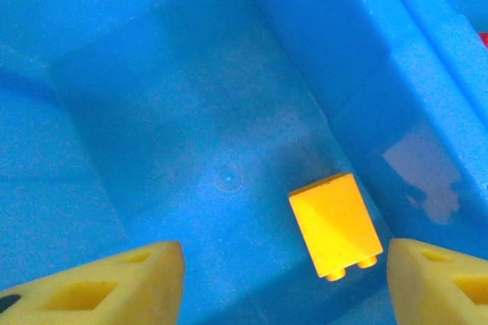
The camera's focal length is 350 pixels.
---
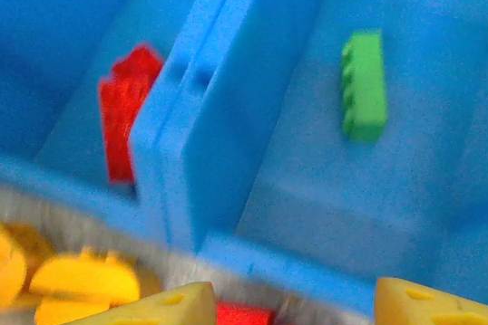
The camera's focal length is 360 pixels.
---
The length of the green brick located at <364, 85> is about 71 millimeters.
